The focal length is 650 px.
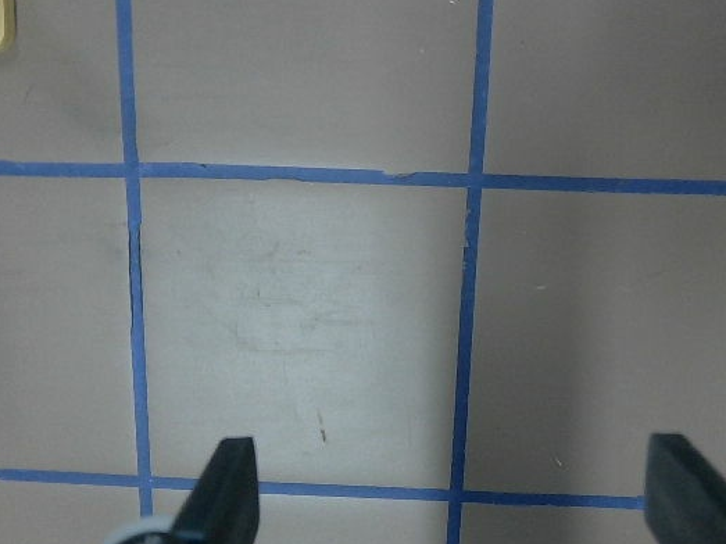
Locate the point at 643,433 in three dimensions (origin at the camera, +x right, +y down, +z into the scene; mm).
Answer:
(208, 120, 467)

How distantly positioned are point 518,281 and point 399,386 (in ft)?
0.382

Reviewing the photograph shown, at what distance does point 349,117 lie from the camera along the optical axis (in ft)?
1.461

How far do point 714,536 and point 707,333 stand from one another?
39.0 cm

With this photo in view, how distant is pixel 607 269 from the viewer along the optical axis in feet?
1.469

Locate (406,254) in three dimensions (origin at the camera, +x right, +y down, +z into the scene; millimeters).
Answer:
(31, -12, 459)

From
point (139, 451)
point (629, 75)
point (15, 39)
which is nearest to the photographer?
point (629, 75)

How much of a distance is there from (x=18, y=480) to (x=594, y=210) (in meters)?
0.481

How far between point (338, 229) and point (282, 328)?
0.273ft

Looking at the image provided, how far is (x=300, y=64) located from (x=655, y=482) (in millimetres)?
374

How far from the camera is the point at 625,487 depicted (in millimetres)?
475

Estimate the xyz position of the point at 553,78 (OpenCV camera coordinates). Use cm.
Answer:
(12.6, -12.9, 42.8)

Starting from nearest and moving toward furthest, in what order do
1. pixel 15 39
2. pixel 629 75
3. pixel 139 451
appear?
pixel 629 75 → pixel 15 39 → pixel 139 451

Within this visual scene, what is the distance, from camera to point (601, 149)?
434mm

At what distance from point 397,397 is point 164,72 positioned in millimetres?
279

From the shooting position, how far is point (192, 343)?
48.4 cm

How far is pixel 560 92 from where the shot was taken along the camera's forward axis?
430mm

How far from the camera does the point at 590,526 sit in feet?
1.586

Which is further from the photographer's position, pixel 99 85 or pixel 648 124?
pixel 99 85

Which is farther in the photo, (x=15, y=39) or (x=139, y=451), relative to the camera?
(x=139, y=451)

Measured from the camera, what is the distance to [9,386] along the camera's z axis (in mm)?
503

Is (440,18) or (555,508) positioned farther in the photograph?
(555,508)

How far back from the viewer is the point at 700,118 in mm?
424
